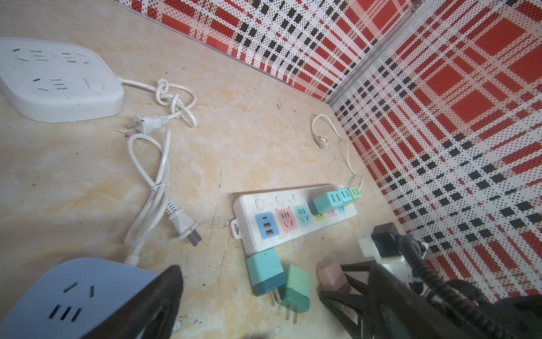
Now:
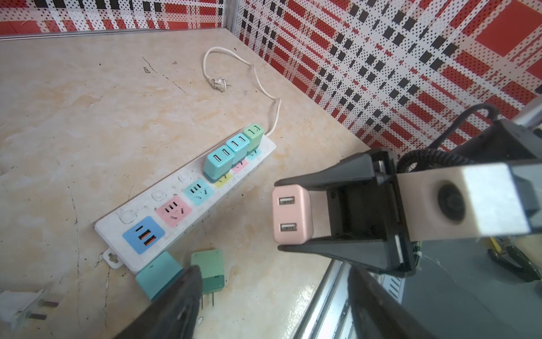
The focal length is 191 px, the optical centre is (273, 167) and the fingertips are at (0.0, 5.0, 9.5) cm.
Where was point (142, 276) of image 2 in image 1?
[259, 257]
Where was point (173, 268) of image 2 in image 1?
[278, 266]
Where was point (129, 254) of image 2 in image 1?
[256, 234]
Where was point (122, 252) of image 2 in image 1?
[253, 229]
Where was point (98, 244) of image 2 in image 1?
[228, 212]
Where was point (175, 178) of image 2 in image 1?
[290, 195]
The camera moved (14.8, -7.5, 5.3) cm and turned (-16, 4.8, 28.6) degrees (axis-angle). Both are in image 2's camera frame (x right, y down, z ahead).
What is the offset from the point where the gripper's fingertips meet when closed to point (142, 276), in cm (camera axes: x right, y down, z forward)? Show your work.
Same point in image 1: (259, 257)
Lens distortion: small
With the camera's turn undone = (259, 257) rotated by (16, -4.8, -28.6) degrees = (274, 200)
Disparity in x = 274 − 142 = 132 px
Pixels from centre = 274 − 273 = 1 px
Depth = (focal length × move right − pixels from centre × move ahead) ÷ disparity = (191 × 14.8 − 1 × 5.3) ÷ 132 = (2826.8 − 5.3) ÷ 132 = 2821.5 ÷ 132 = 21.4 cm
Right of the camera ≈ -14.7 cm
Down from the camera ≈ 11.5 cm
Offset = (right, down, depth) − fingertips = (-14.7, 11.5, 21.4) − (0.0, 5.0, 9.5) = (-14.7, 6.5, 11.9) cm
Would the fingertips close on that exact spot? no
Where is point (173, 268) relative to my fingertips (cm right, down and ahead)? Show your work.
Same point in image 1: (278, 266)
Lens distortion: small
With the camera's turn undone = (278, 266) rotated by (16, -4.8, -28.6) degrees = (293, 198)
Disparity in x = 293 − 173 = 120 px
Pixels from centre = 293 − 273 = 20 px
Depth = (focal length × move right − pixels from centre × move ahead) ÷ disparity = (191 × 14.8 − 20 × 5.3) ÷ 120 = (2826.8 − 106) ÷ 120 = 2720.8 ÷ 120 = 22.7 cm
Right of the camera ≈ -12.0 cm
Down from the camera ≈ 11.3 cm
Offset = (right, down, depth) − fingertips = (-12.0, 11.3, 22.7) − (0.0, 5.0, 9.5) = (-12.0, 6.3, 13.2) cm
Would the fingertips close on that exact spot? no
